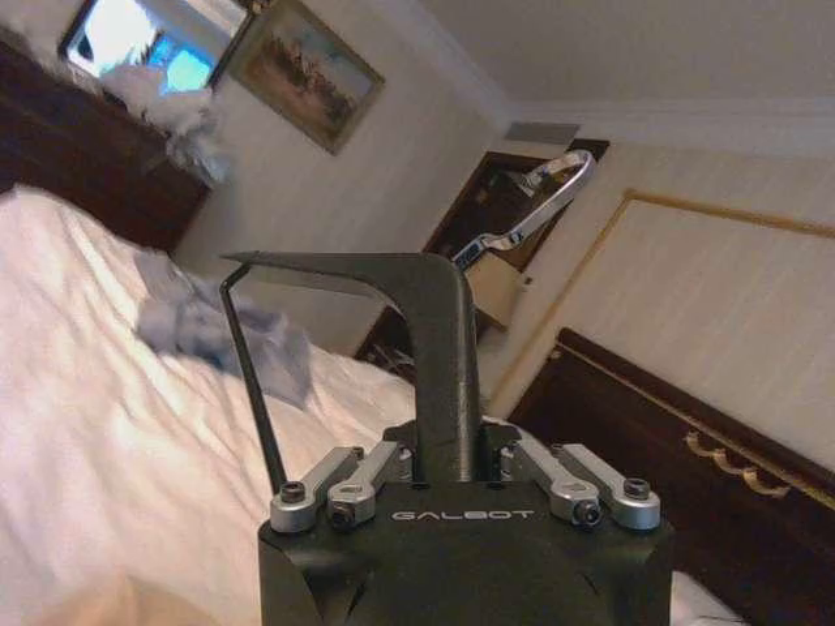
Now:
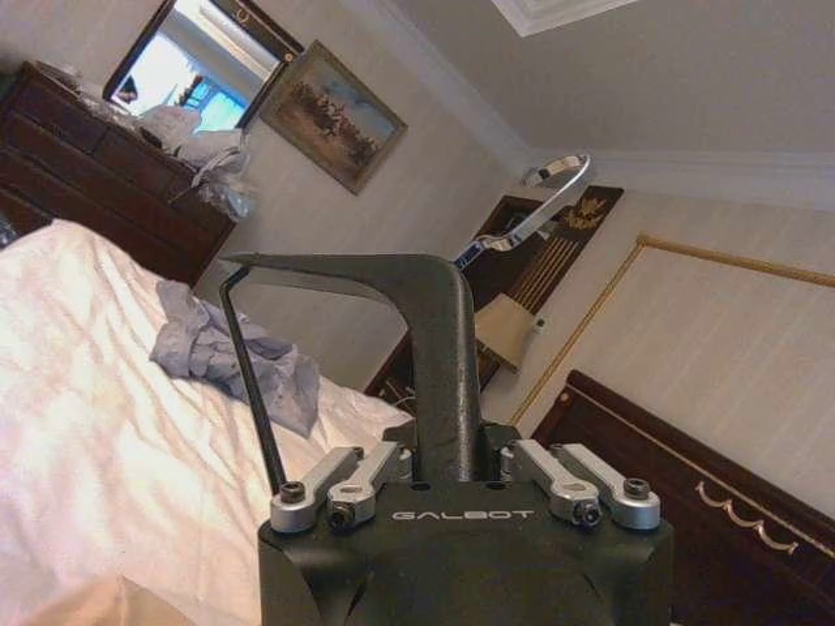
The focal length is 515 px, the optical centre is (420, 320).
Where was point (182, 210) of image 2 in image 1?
[154, 177]
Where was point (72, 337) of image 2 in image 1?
[49, 317]
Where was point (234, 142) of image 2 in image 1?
[204, 103]
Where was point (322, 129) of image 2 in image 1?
[297, 87]
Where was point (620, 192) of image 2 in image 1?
[606, 145]
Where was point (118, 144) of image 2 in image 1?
[80, 107]
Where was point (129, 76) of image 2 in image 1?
[84, 32]
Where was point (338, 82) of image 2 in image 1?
[311, 35]
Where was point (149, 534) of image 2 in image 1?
[148, 520]
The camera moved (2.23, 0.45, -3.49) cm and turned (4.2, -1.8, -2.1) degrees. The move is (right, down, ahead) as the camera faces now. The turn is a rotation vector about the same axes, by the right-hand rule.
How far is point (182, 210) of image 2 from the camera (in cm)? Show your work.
Same point in image 1: (154, 177)
Lens distortion: small
Corrected for the turn = (154, 177) rotated by (-4.2, 1.8, 2.1) degrees = (183, 210)
Disparity in x = 183 - 182 = 1 px, too small to triangulate
Estimated depth: about 279.8 cm
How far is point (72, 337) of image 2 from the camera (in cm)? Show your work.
Same point in image 1: (49, 317)
Lens distortion: small
Corrected for the turn = (49, 317) rotated by (-4.2, 1.8, 2.1) degrees = (72, 341)
Disparity in y = 341 - 337 = 4 px, too small to triangulate
Estimated depth: about 87.3 cm
